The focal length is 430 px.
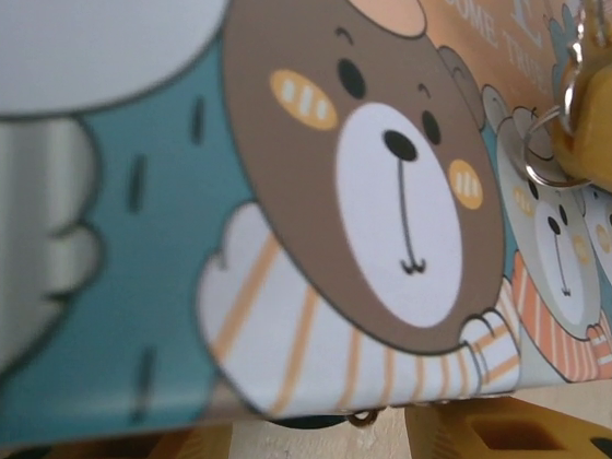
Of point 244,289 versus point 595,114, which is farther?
point 595,114

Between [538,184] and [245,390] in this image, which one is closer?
[245,390]

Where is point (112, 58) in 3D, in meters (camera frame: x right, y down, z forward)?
(-0.016, -0.014, 0.035)

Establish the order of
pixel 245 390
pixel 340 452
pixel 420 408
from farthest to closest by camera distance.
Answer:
1. pixel 340 452
2. pixel 420 408
3. pixel 245 390

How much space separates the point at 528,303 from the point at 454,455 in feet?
0.09

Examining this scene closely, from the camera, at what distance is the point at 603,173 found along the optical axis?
64 millimetres

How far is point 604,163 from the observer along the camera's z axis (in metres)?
0.06

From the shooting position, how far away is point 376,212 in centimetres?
4.6

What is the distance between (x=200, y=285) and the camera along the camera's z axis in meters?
0.04

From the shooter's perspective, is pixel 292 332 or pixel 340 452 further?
pixel 340 452

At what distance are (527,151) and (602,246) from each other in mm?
39

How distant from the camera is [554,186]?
7.9 centimetres

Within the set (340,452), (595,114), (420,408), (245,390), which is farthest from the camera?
(340,452)

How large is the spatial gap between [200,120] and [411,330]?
30mm

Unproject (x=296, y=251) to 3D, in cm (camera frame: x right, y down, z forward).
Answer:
(-0.1, 0.2, 3.9)

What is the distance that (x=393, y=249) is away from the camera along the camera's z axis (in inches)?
1.84

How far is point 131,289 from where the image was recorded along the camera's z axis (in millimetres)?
33

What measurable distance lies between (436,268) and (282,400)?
0.03 m

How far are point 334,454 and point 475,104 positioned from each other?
4.05 inches

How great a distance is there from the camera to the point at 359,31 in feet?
0.17

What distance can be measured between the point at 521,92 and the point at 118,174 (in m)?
0.08

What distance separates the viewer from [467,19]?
77mm

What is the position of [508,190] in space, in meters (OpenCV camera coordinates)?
(0.034, -0.006, 0.071)
